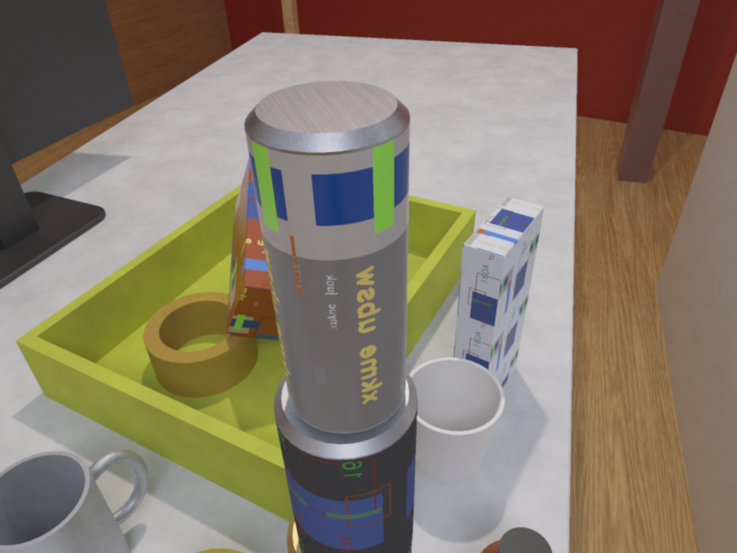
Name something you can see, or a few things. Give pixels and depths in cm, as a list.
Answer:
- mug (55,494): 42.3 cm

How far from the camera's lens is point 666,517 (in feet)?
3.92

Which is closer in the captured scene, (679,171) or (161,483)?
(161,483)

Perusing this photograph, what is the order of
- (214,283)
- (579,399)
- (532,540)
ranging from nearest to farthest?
(532,540) < (214,283) < (579,399)

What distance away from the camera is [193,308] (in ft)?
2.00

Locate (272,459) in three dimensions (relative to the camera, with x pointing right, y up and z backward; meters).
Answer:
(-0.070, -0.133, -0.422)

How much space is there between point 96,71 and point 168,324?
0.49 metres

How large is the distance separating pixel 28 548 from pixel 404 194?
328 mm

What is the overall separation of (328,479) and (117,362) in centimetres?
43.2

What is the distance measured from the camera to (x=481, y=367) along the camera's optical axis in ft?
1.56

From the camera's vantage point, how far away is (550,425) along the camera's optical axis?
0.53 meters

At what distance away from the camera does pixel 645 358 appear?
1.55 metres

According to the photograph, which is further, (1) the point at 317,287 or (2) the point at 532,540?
(2) the point at 532,540

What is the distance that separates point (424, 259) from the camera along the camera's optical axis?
73.9 cm

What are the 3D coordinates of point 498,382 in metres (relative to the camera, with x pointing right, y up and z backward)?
(0.104, -0.085, -0.463)

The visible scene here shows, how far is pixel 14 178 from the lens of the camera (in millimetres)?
759

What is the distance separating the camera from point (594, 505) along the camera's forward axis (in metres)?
1.22

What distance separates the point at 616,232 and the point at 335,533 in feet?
6.57
